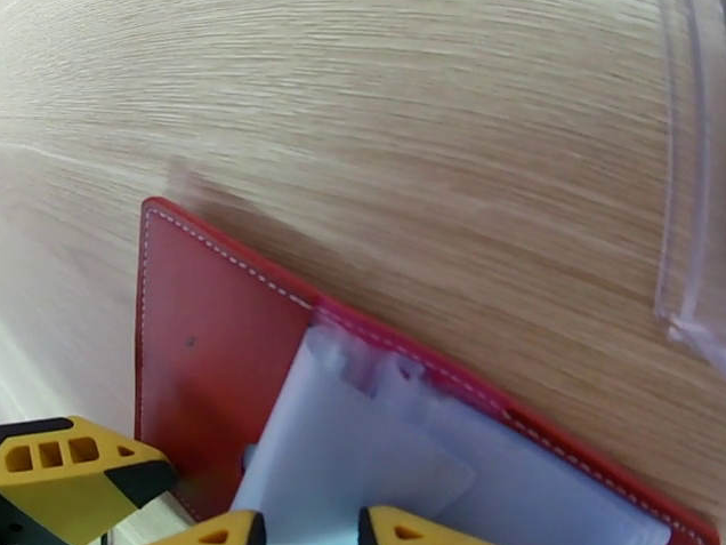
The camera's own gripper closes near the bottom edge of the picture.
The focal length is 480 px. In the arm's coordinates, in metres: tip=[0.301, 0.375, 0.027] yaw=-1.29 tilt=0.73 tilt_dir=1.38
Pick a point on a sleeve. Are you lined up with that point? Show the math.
Sleeve: pixel (347, 469)
Where the gripper would land if it went straight down: (342, 507)
Offset right in the image ≈ 0.001 m
Offset up in the image ≈ 0.010 m
Image right, in the arm's axes = (cos(yaw), sin(yaw)) = (cos(-1.29), sin(-1.29)) = (0.277, -0.961)
Image up, in the arm's axes = (-sin(yaw), cos(yaw)) = (0.961, 0.277)
Move = offset right · image right + offset up · image up = 0.001 · (0.277, -0.961) + 0.010 · (0.961, 0.277) = (0.010, 0.002) m
Goal = tip + move = (0.301, 0.375) + (0.010, 0.002) = (0.311, 0.377) m
Distance to move = √(0.010² + 0.002²) = 0.010 m
Lined up (within 0.02 m)? 0.010 < 0.02, so yes
